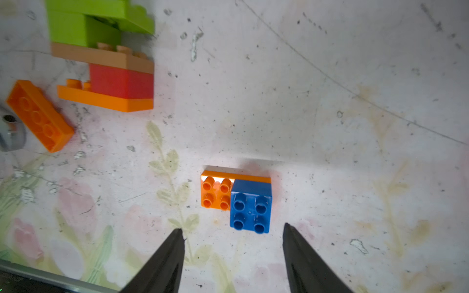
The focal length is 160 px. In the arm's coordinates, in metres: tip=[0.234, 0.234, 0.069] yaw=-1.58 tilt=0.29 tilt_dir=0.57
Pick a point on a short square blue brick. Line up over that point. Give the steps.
Short square blue brick: pixel (251, 205)
Spot straight below the gripper: (239, 206)
Gap right in the picture ≈ 0.009 m
Gap up in the picture ≈ -0.001 m
Picture right, in the arm's axes = (cos(yaw), sin(yaw)) = (cos(-1.58), sin(-1.58)) = (-0.009, -1.000)
Picture up, in the arm's axes = (-sin(yaw), cos(yaw)) = (1.000, -0.009)
Move = gap right × picture right + gap up × picture up = 0.009 × (-0.009, -1.000) + (-0.001) × (1.000, -0.009) = (-0.001, -0.009) m
Target = tip + move = (0.234, 0.234) + (-0.001, -0.009) = (0.233, 0.225) m
Distance to move = √((-0.001)² + (-0.009)²) = 0.009 m
Lined up already (within 0.02 m)? 0.009 < 0.02, so yes
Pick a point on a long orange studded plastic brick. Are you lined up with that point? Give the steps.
Long orange studded plastic brick: pixel (216, 195)
Spot straight below the gripper: (239, 206)
Gap right in the picture ≈ -0.025 m
Gap up in the picture ≈ -0.006 m (as if seen from straight overhead; perspective puts the point's pixel above the landing spot)
Picture right, in the arm's axes = (cos(yaw), sin(yaw)) = (cos(-1.58), sin(-1.58)) = (-0.009, -1.000)
Picture up, in the arm's axes = (-sin(yaw), cos(yaw)) = (1.000, -0.009)
Move = gap right × picture right + gap up × picture up = -0.025 × (-0.009, -1.000) + (-0.006) × (1.000, -0.009) = (-0.006, 0.025) m
Target = tip + move = (0.234, 0.234) + (-0.006, 0.025) = (0.228, 0.259) m
Distance to move = √((-0.006)² + 0.025²) = 0.026 m
Lined up (within 0.02 m)? 0.026 ≥ 0.02, so no
